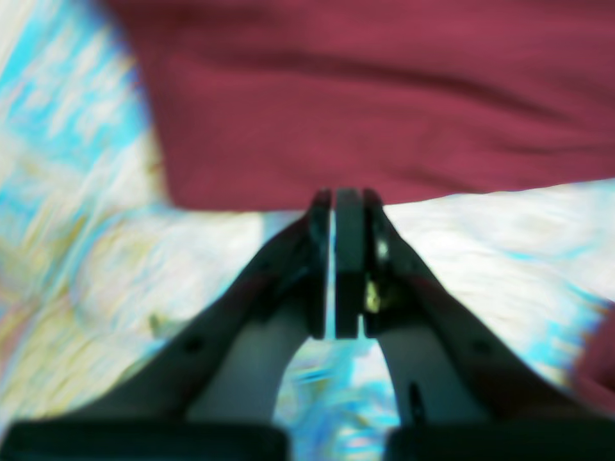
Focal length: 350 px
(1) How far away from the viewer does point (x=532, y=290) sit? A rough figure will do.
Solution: About 8 inches
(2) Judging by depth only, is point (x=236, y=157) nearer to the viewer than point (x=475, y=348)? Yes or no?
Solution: No
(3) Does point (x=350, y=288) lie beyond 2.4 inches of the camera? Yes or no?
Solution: Yes
